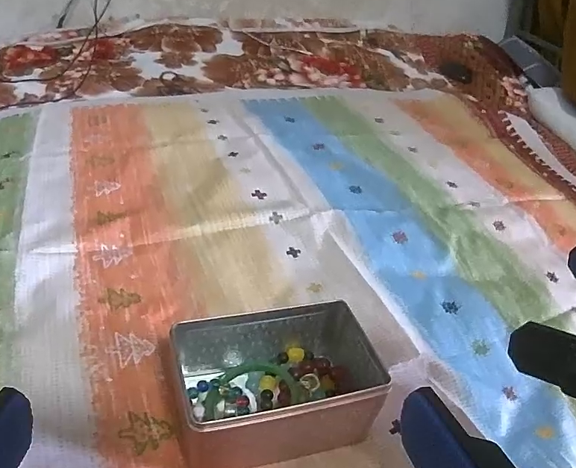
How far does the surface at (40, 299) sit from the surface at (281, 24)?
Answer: 96.8cm
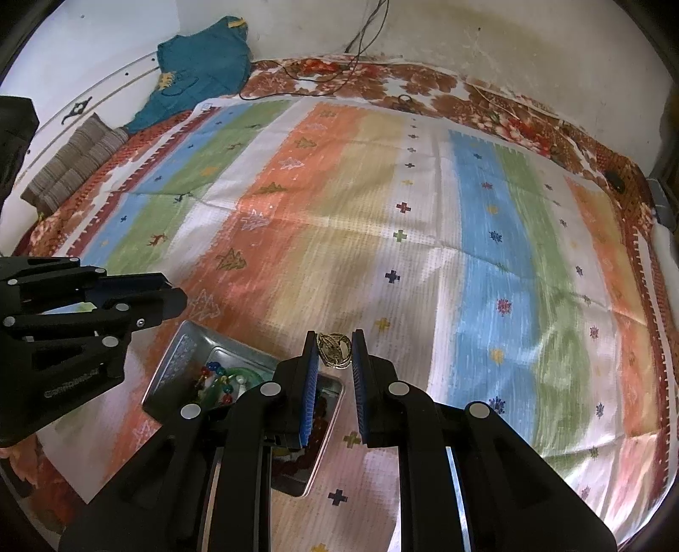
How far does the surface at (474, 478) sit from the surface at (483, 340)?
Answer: 23.1cm
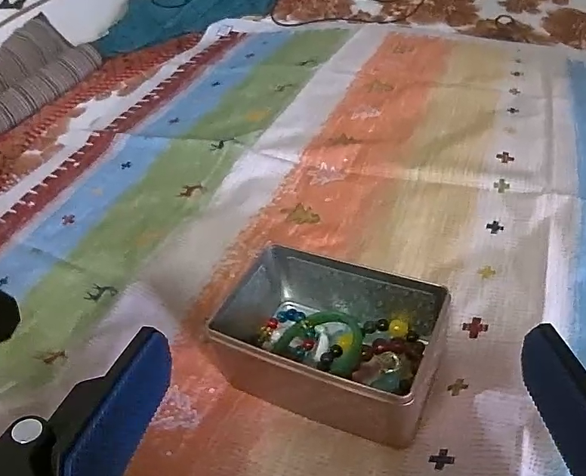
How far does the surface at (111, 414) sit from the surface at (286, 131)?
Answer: 52.1cm
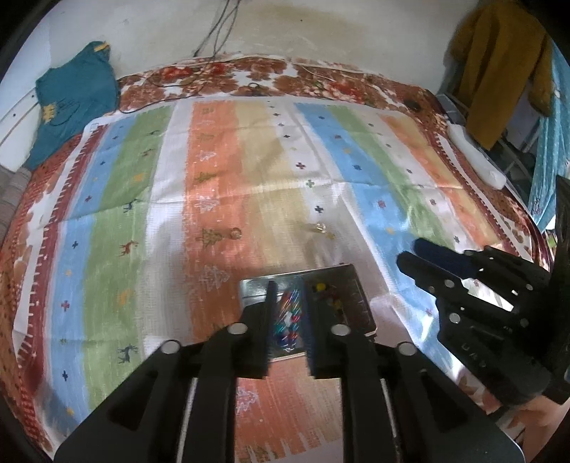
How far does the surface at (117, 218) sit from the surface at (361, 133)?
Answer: 64.8cm
